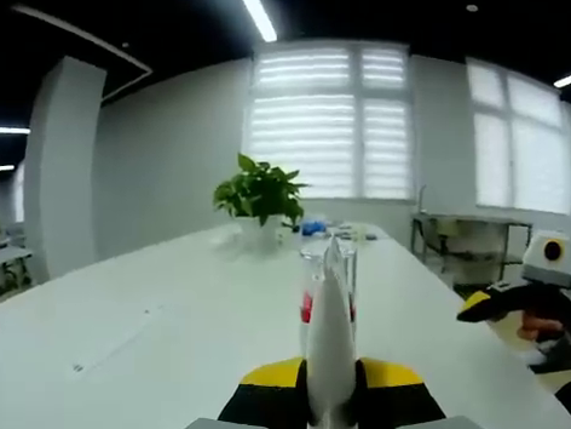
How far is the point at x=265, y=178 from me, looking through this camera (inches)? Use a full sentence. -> In camera coordinates, the point at x=265, y=178 has a depth of 37.5 in.
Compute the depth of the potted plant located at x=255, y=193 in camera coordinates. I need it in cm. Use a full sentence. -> Measured from the camera, the potted plant located at x=255, y=193 is 91.3 cm away.
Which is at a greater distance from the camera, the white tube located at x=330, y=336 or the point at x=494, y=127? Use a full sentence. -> Of the white tube located at x=330, y=336 and the point at x=494, y=127, the more remote from the camera is the point at x=494, y=127.
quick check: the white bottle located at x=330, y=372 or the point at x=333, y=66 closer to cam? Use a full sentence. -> Between the white bottle located at x=330, y=372 and the point at x=333, y=66, the one more in the foreground is the white bottle located at x=330, y=372.
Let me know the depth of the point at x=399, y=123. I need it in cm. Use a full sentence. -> The camera is separated from the point at x=399, y=123 by 222.9 cm.
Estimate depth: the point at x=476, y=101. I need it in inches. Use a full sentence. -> Along the camera's viewing axis, the point at x=476, y=101 is 78.0 in out.
